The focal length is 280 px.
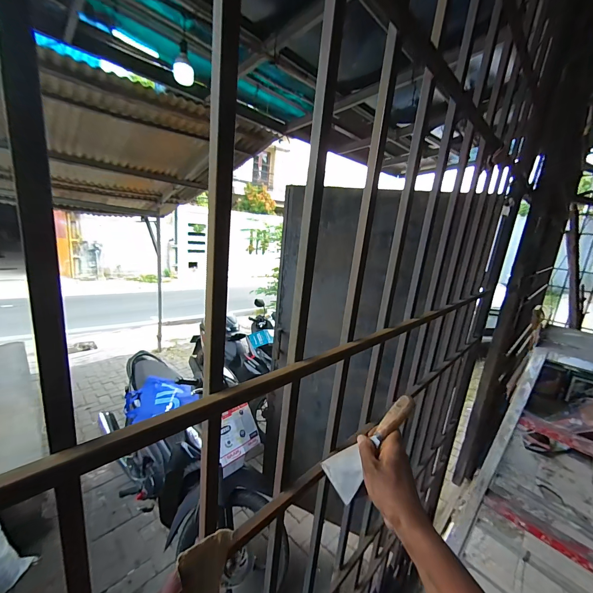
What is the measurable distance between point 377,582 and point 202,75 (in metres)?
2.745

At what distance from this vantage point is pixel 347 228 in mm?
1369

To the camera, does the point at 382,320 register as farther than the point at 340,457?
Yes

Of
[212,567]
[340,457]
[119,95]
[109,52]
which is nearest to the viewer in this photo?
[212,567]

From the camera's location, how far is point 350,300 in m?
0.420

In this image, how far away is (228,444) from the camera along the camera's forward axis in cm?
135.2

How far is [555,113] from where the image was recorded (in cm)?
109.3

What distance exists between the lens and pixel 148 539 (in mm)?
1771

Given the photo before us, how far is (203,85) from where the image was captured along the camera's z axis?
6.263ft

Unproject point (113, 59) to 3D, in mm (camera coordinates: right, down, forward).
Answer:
(-1104, -1433, 1707)

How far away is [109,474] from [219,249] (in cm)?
267.5

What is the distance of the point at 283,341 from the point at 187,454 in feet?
2.350

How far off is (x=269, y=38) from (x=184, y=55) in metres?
0.482

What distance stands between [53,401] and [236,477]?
146.9 cm

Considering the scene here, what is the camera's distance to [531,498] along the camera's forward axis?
2.937 ft

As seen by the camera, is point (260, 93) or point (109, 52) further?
point (260, 93)

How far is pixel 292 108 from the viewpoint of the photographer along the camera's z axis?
7.701ft

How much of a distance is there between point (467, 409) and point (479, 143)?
1079 mm

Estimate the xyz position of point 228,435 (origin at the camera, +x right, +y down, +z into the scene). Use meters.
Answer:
(-0.329, 0.673, 1.370)

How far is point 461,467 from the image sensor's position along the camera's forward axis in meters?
1.249

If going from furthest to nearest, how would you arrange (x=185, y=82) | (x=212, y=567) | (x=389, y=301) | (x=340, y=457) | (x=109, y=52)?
1. (x=109, y=52)
2. (x=185, y=82)
3. (x=389, y=301)
4. (x=340, y=457)
5. (x=212, y=567)

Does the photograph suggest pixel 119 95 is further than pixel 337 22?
Yes

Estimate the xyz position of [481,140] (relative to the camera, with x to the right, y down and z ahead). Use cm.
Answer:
(42.3, -35.7, 64.6)
